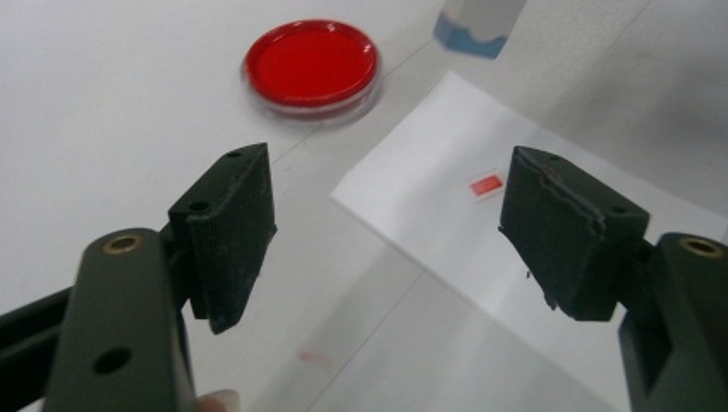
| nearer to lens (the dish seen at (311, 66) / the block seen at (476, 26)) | block |
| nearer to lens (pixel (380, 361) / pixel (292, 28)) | pixel (380, 361) |
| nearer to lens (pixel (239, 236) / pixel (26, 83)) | pixel (239, 236) |
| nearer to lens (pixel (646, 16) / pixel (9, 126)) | pixel (9, 126) |
